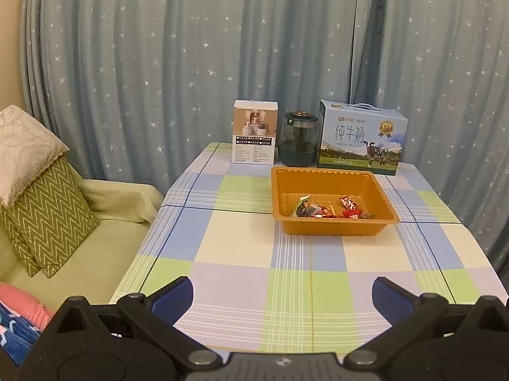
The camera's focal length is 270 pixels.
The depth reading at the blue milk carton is 80.6cm.
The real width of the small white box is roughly 13.2cm.
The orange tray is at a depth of 71.3cm.
